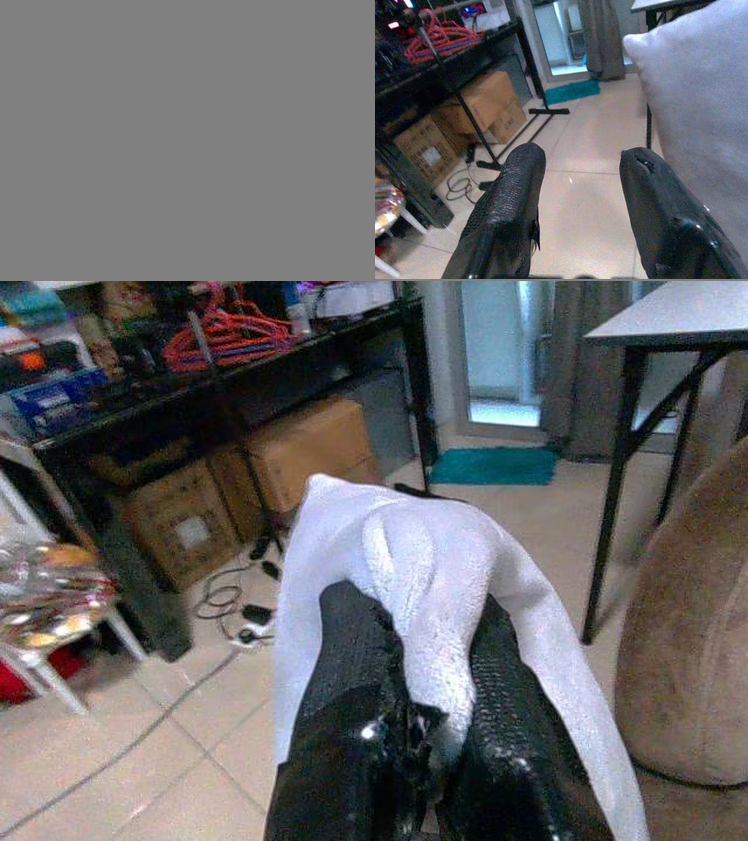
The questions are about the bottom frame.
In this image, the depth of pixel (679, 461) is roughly 49.0 inches.
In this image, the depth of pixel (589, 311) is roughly 56.1 inches.
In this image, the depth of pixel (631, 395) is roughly 31.0 inches.
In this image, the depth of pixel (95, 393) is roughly 49.3 inches.
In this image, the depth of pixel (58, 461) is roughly 40.3 inches.
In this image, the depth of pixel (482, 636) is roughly 2.7 inches.
